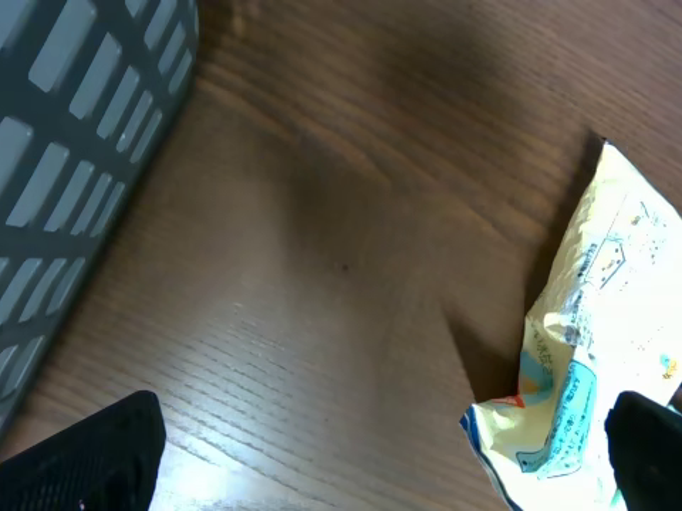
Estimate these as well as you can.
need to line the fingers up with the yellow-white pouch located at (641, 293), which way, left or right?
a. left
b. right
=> b
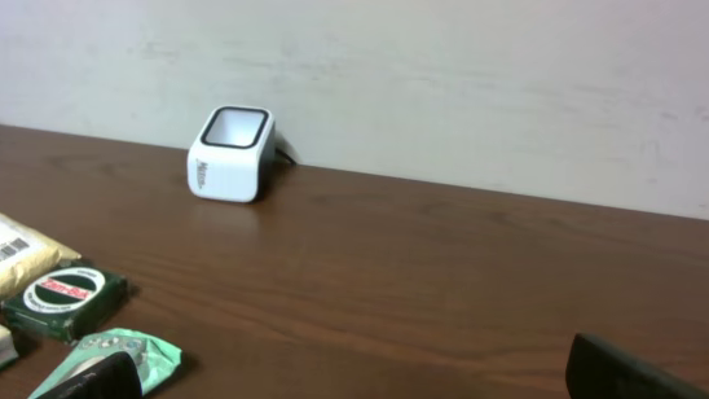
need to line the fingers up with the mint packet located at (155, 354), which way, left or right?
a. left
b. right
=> a
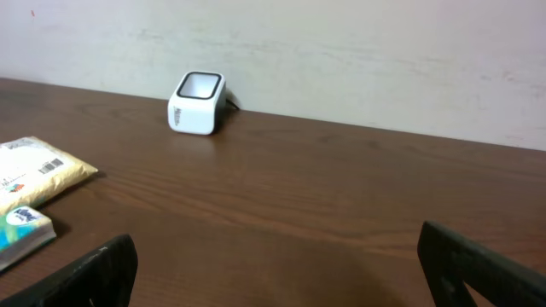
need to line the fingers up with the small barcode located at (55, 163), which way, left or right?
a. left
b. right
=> a
